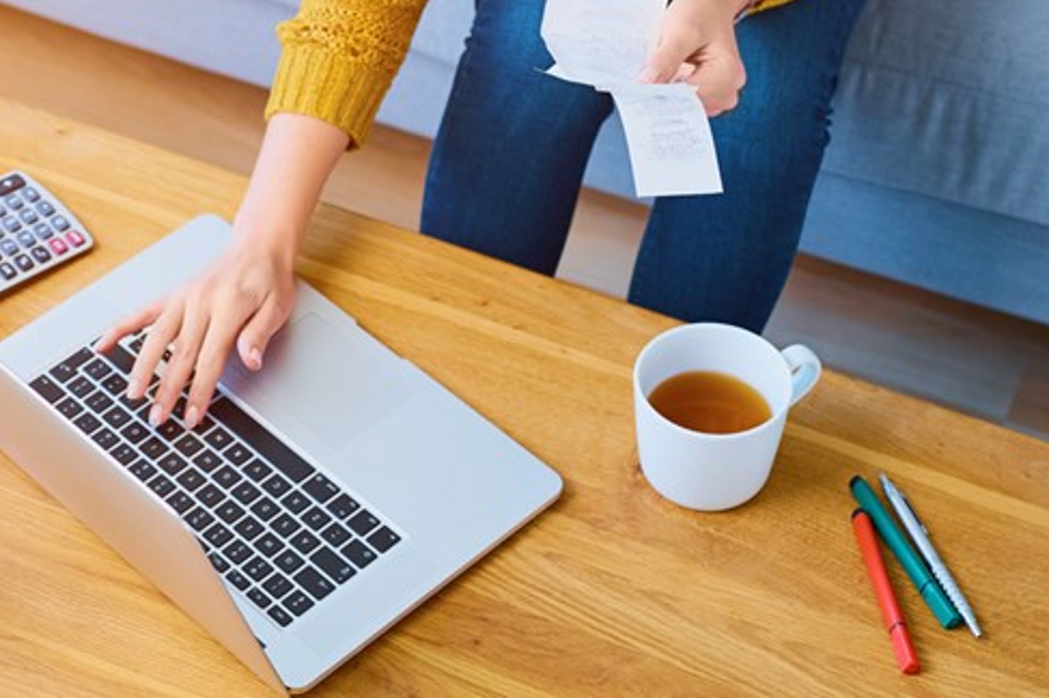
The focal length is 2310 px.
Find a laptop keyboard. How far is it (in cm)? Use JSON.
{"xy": [225, 485], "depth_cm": 143.8}
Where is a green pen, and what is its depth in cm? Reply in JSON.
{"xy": [905, 552], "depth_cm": 140.1}
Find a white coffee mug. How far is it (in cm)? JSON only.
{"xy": [716, 453], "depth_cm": 138.2}
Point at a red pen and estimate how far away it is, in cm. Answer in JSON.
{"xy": [884, 593], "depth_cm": 138.3}
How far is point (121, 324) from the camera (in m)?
1.507
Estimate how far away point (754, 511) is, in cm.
143.6
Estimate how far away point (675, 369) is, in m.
1.441
